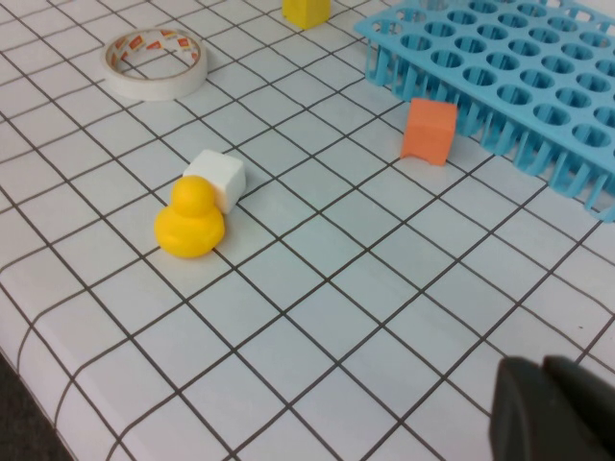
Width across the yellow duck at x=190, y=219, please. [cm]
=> 4.2
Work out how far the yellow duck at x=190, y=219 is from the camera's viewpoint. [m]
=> 0.385
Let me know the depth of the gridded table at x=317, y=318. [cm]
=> 36.1
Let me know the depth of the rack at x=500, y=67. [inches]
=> 20.0
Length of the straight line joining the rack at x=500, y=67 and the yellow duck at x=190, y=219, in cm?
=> 30.7
